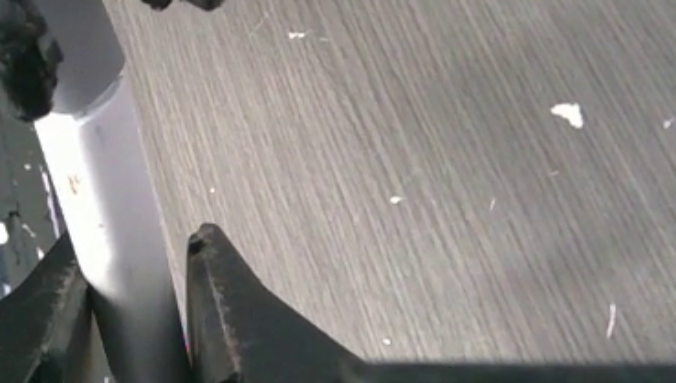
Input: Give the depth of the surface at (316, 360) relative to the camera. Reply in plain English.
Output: It's roughly 8.6 centimetres from the lens.
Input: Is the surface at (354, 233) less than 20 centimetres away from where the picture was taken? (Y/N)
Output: N.
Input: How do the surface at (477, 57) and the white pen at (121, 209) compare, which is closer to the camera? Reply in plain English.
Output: The nearer one is the white pen at (121, 209).
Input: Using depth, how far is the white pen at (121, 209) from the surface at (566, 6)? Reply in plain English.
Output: It comes to 21.3 centimetres.
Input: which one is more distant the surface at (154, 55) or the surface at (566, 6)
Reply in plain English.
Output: It would be the surface at (154, 55).
